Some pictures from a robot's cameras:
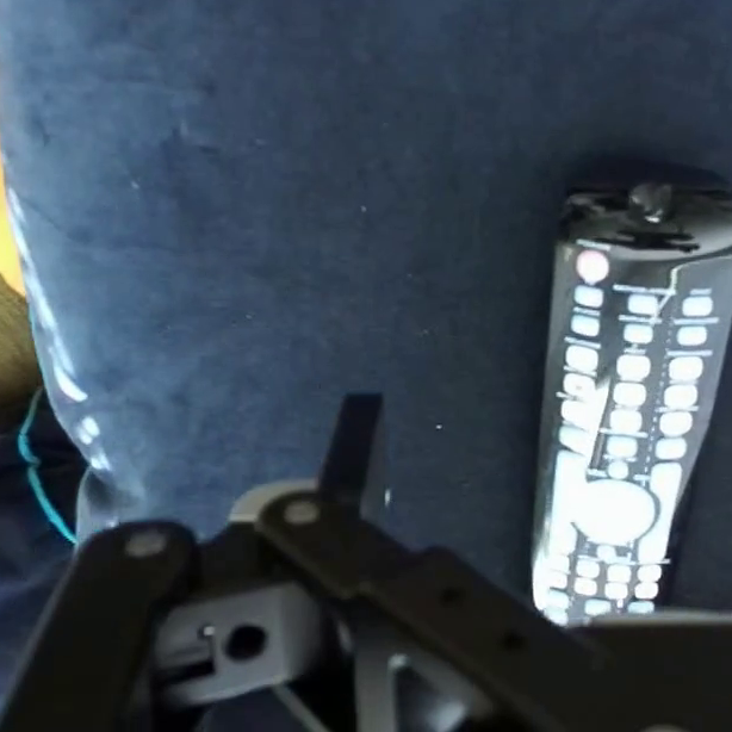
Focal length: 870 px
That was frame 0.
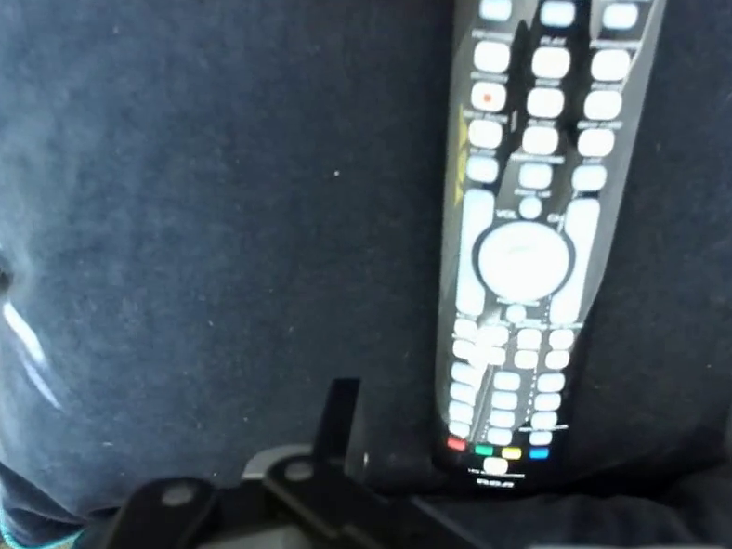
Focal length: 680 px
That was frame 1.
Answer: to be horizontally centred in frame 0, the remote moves left.
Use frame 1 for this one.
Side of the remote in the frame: right.
